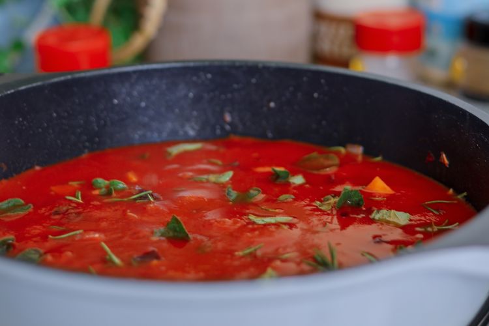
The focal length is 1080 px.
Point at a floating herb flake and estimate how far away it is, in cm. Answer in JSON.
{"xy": [272, 220], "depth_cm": 43.0}
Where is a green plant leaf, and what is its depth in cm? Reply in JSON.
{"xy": [173, 230], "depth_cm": 41.8}
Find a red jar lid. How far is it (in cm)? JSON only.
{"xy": [72, 48], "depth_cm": 71.9}
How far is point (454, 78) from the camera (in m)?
0.825
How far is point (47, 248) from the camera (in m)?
0.415
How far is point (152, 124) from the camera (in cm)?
52.9
